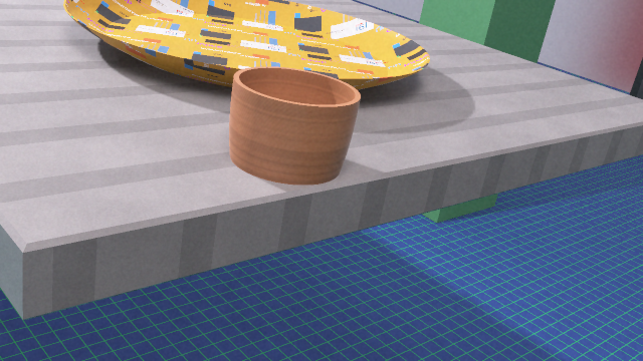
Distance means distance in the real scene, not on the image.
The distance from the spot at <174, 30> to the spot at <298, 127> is 25.5 cm.
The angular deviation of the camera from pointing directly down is 67 deg.
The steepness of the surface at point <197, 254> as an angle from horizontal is 90 deg.
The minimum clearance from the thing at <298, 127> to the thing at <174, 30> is 4.3 cm.
